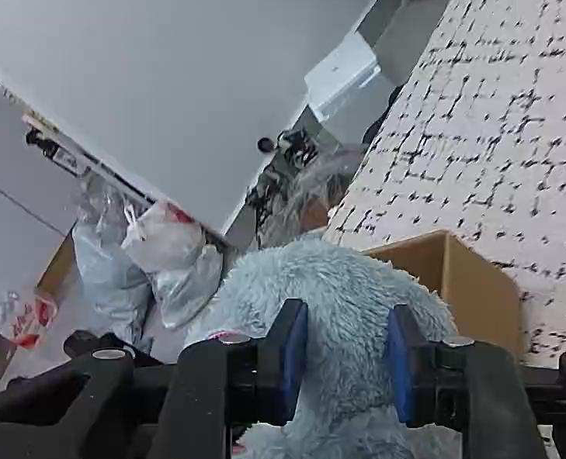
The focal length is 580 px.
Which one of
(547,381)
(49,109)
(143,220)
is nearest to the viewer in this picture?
(547,381)

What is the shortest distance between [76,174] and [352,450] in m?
1.599

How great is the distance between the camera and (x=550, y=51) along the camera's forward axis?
438 millimetres

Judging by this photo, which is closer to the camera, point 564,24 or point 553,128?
point 553,128

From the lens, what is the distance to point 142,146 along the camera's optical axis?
54.67 inches

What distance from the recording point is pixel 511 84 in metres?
0.456

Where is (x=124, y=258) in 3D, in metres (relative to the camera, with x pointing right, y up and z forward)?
(-0.438, -0.085, 1.564)

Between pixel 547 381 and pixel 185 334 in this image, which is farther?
pixel 185 334

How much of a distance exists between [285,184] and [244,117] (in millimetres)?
234

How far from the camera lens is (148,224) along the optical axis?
142.8 cm

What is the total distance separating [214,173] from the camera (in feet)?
4.847

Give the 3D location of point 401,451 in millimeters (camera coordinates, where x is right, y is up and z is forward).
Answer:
(27, -54, 130)

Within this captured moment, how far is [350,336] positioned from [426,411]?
47 mm

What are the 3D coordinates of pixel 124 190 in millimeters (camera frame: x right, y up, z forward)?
(-446, 104, 1588)

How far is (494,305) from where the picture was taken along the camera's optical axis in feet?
1.044

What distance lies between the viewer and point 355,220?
0.513 m

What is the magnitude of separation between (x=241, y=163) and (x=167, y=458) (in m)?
1.455

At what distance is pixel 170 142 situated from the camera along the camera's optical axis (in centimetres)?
141.1

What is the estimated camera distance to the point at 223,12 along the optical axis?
1400 mm

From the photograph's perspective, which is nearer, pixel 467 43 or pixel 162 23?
pixel 467 43

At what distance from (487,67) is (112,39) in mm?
1057

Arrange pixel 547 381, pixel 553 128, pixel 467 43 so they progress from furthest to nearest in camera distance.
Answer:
pixel 467 43 → pixel 553 128 → pixel 547 381

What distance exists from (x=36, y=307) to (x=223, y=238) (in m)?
1.199
